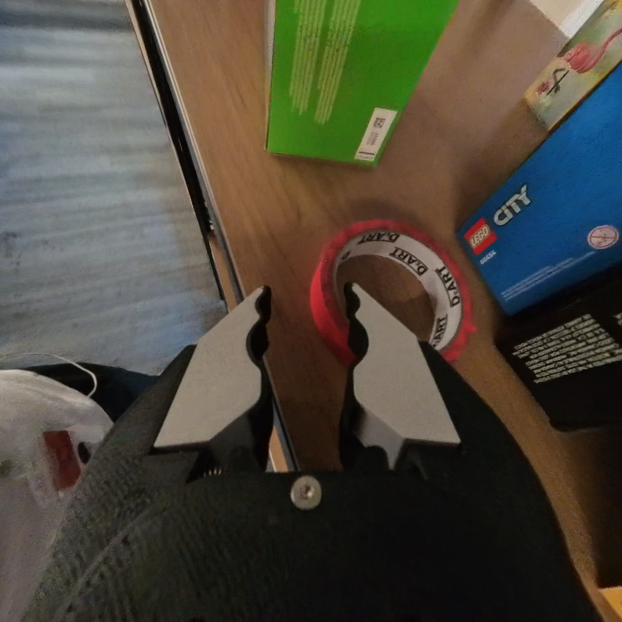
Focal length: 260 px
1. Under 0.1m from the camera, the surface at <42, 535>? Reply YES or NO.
NO
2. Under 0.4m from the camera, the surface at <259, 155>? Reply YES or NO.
YES
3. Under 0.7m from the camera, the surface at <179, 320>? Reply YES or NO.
NO
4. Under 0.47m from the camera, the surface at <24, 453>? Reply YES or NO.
YES
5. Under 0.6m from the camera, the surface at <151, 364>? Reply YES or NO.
NO
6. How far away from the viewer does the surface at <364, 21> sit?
Roughly 5.3in
